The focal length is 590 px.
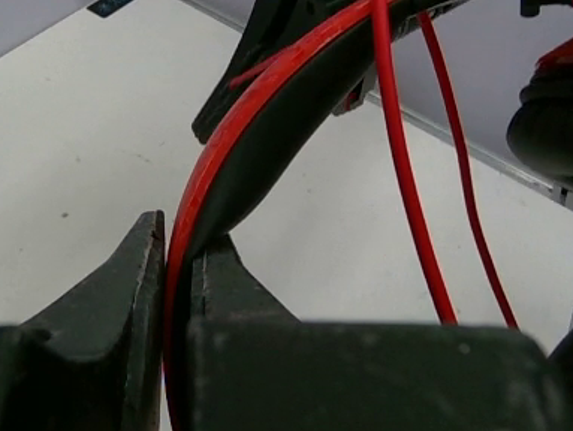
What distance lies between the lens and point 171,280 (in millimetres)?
111

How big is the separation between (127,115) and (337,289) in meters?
0.31

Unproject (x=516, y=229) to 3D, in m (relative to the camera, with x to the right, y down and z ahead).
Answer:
(0.263, 0.014, 0.722)

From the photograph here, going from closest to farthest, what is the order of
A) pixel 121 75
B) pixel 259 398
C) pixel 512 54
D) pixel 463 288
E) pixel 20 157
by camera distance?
pixel 259 398 < pixel 20 157 < pixel 463 288 < pixel 121 75 < pixel 512 54

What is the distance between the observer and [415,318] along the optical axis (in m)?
0.61

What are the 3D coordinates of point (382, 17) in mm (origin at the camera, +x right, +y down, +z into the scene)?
(18, -38, 113)

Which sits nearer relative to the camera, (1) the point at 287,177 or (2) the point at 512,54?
(1) the point at 287,177

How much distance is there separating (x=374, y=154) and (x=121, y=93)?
1.039ft

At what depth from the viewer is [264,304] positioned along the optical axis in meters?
0.09

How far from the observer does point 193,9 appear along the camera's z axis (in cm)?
81.7

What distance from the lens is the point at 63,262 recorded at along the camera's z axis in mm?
535

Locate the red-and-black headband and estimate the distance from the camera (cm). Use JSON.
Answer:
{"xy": [255, 135], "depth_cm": 11.6}

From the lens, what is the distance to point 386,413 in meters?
0.03

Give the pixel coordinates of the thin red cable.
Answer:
(400, 145)

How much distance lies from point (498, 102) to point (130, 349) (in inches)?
31.27

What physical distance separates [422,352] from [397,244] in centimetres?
63.5

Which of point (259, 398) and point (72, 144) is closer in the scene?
point (259, 398)

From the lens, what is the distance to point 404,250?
2.160ft

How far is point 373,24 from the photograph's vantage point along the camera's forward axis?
0.11 metres
